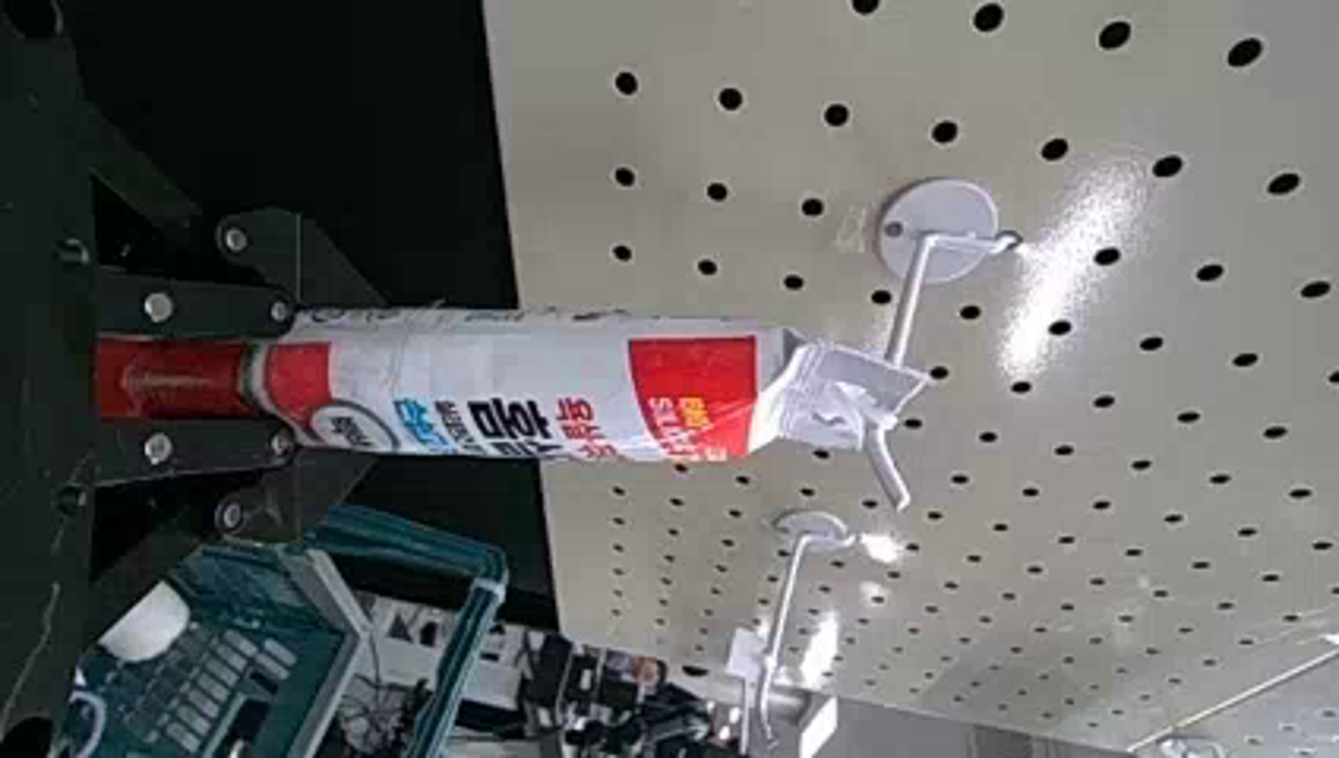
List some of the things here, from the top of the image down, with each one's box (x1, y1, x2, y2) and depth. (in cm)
1. white pegboard: [489, 0, 1339, 749]; 28.7 cm
2. white metal hook: [865, 180, 1020, 508]; 20.0 cm
3. teal plastic basket: [82, 505, 505, 758]; 42.8 cm
4. white metal hook: [755, 512, 856, 755]; 32.9 cm

